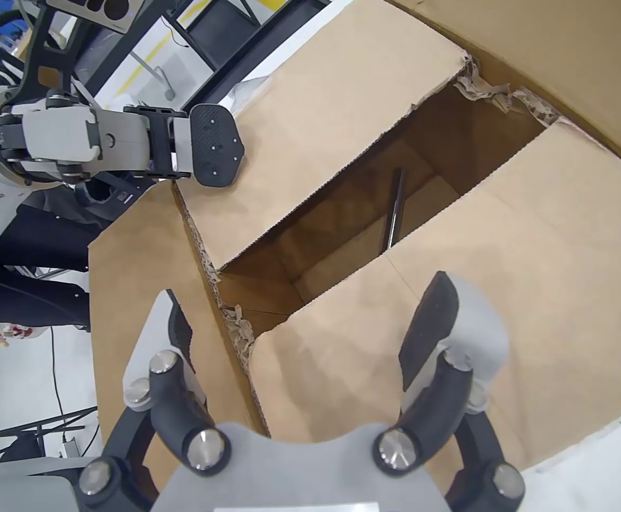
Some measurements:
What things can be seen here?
Cardboard box, dark stick-like object, robot grippers, cables, a person's legs
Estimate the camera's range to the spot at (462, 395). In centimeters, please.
6.6cm from the camera.
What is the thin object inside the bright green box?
The box is brown cardboard, not bright green, and the thin object in it is dark and looks like a pen or rod.
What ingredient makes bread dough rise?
Yeast
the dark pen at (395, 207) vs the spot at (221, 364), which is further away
My answer is the dark pen at (395, 207).
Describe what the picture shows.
A gripper reaches over a partly open cardboard box with a dark, thin object inside, while another robot arm rests near one of the flaps.
